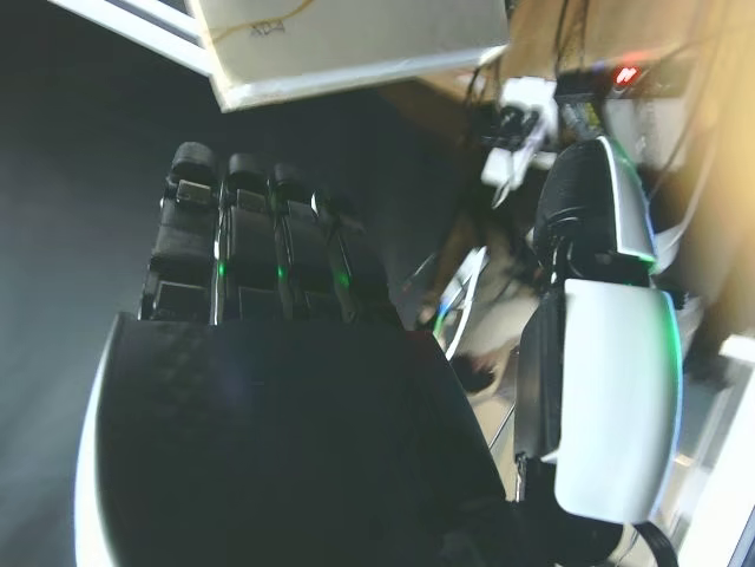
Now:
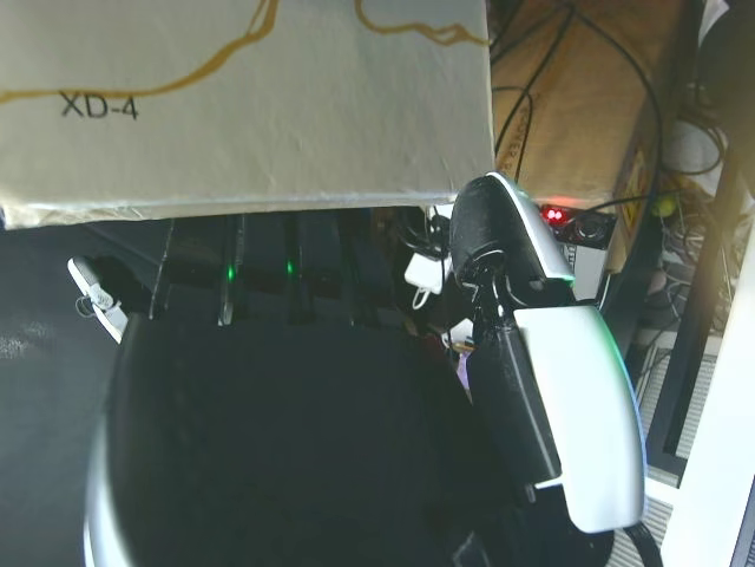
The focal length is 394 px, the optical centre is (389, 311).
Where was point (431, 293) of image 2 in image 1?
[510, 190]
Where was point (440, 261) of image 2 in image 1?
[519, 153]
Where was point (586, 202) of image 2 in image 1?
[661, 50]
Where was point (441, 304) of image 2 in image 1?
[524, 195]
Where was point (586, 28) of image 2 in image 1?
out of view
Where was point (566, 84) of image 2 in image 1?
out of view
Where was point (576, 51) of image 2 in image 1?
out of view
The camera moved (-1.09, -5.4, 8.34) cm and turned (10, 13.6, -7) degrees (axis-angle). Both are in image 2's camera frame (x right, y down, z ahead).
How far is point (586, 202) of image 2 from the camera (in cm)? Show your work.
In image 1: (661, 50)
Lens distortion: too large to triangulate
Estimated depth ≈ 50.3 cm
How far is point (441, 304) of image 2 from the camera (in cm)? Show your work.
In image 1: (524, 195)
Lens distortion: small
Without the rotation = (524, 195) rotated by (-10, -13.6, 7) degrees = (431, 281)
Disparity in y = 281 - 304 = -23 px
Pixels from centre = 281 - 311 = -30 px
Depth = (focal length * move down - pixels from centre * move ahead) / disparity = (394 * (-5.4) - (-30) * 8.34) / (-23) = (-2127.6 - (-250.2)) / (-23) = -1877.4 / (-23) = 81.6 cm
